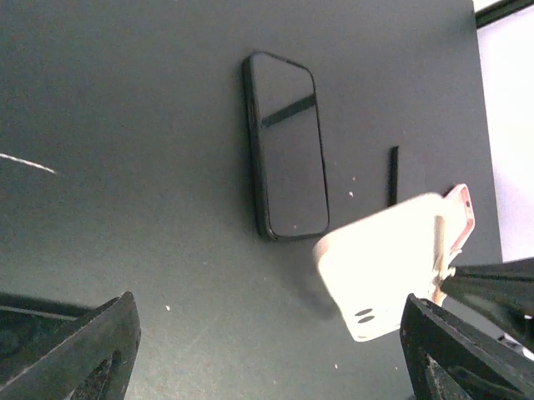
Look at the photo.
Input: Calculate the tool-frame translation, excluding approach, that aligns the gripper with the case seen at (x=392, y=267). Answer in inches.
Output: Right 3.2 inches and down 2.5 inches
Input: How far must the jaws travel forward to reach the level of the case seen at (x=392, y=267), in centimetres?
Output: 11.0 centimetres
